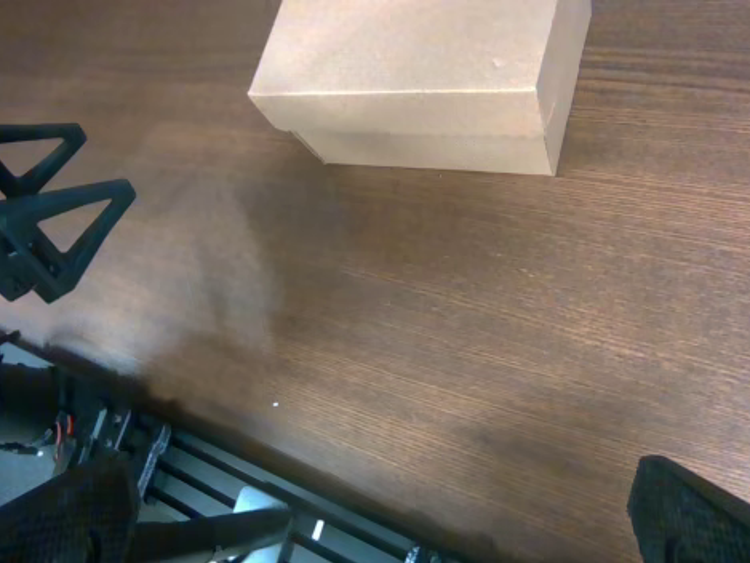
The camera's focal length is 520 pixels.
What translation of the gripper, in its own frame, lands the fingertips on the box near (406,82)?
It's 0.011 meters right, 0.054 meters up and 0.252 meters forward.
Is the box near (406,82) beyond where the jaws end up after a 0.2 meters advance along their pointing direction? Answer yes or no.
Yes.
